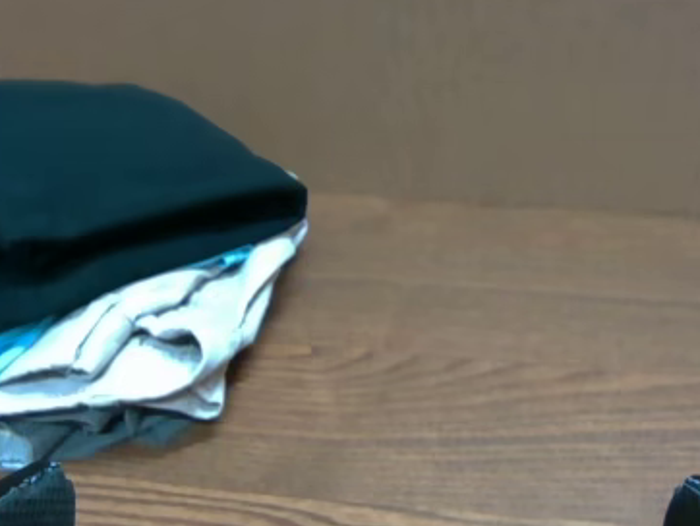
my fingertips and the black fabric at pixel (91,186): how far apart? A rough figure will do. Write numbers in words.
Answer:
Two hundred ninety-five millimetres.
